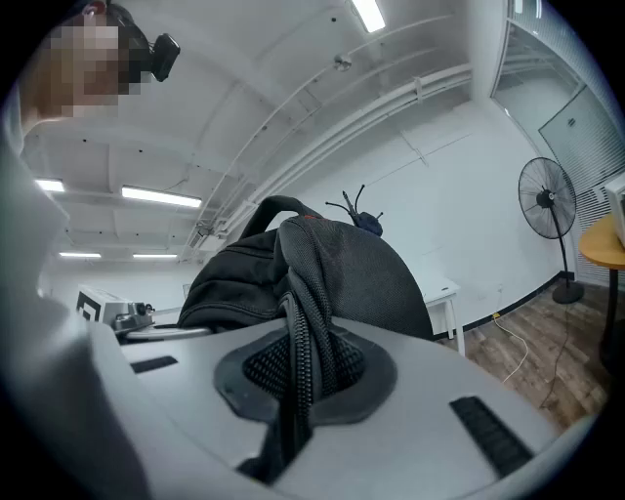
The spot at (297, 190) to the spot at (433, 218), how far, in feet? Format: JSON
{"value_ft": 6.8}

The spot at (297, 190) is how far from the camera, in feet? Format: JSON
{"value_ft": 8.1}

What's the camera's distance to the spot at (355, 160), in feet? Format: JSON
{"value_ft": 6.2}

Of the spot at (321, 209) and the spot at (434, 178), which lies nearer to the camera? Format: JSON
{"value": "spot at (434, 178)"}

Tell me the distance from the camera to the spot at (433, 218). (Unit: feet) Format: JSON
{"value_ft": 4.5}

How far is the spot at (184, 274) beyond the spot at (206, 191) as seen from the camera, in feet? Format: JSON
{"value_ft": 5.2}

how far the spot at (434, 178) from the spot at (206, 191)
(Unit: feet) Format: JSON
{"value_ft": 12.9}

